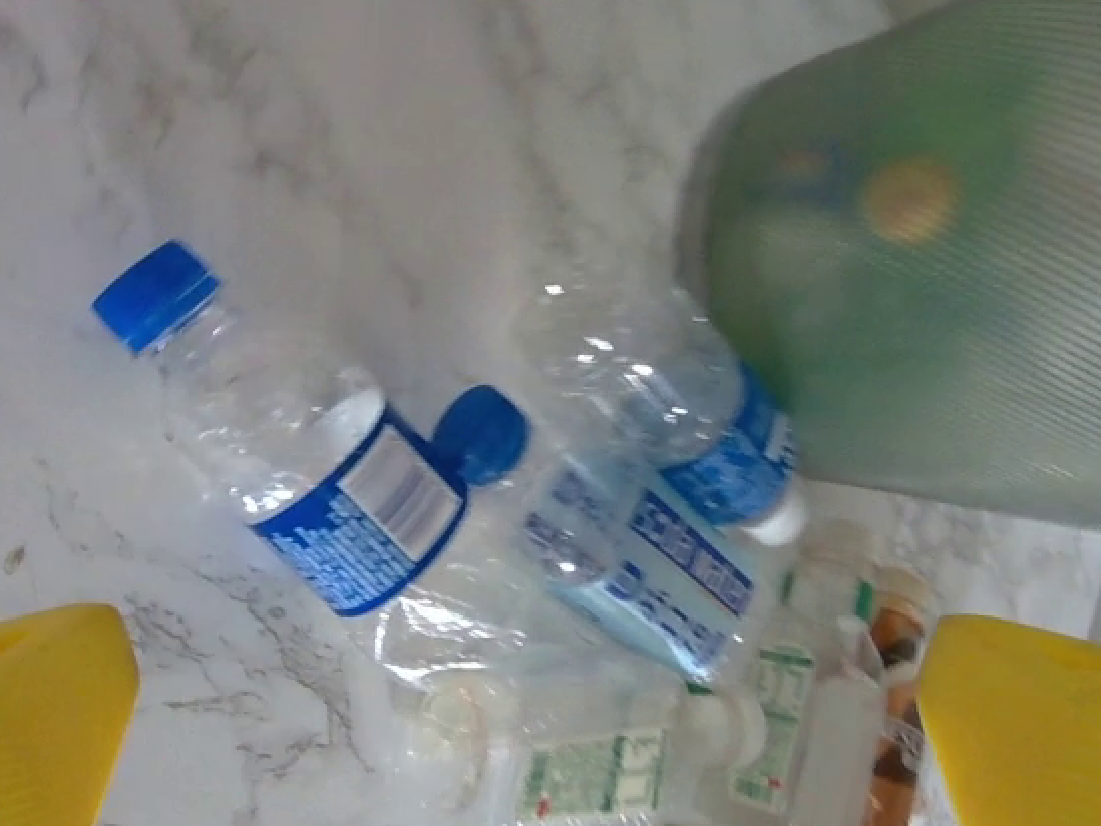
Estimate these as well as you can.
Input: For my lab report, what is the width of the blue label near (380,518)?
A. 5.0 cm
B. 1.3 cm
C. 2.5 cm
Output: A
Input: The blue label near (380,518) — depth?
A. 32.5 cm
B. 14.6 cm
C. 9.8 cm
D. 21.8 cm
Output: D
